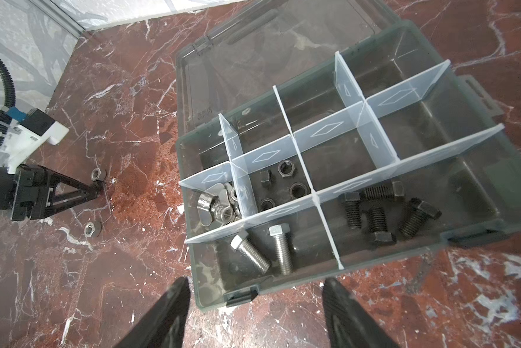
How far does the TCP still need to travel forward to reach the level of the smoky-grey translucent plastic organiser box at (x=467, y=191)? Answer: The smoky-grey translucent plastic organiser box at (x=467, y=191): 9.7cm.
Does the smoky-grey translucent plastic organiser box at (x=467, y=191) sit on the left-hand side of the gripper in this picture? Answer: no
